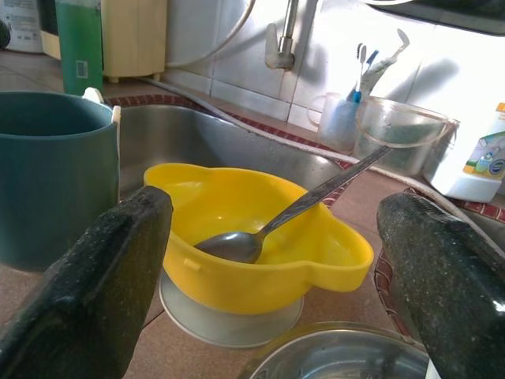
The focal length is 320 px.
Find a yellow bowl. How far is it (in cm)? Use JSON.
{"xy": [314, 250], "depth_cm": 20.6}
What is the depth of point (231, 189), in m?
0.24
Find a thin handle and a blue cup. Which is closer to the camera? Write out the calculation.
Thin handle: pixel (323, 189), depth ≈ 21.7 cm
Blue cup: pixel (58, 138), depth ≈ 15.1 cm
Depths: 15.1 < 21.7
Closer to the camera: blue cup
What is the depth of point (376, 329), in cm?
17.3
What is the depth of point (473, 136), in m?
0.40
